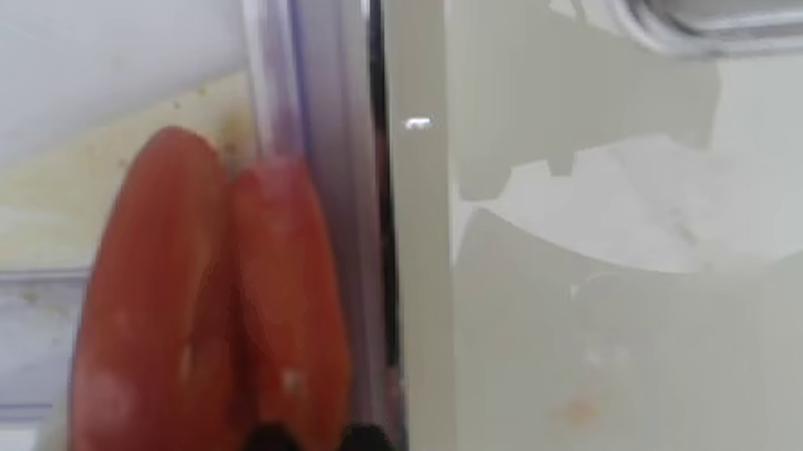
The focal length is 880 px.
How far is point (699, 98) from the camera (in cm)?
14.0
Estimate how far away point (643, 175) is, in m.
0.147
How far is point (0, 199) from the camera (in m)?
0.165
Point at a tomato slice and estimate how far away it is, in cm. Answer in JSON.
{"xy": [157, 432], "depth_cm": 11.3}
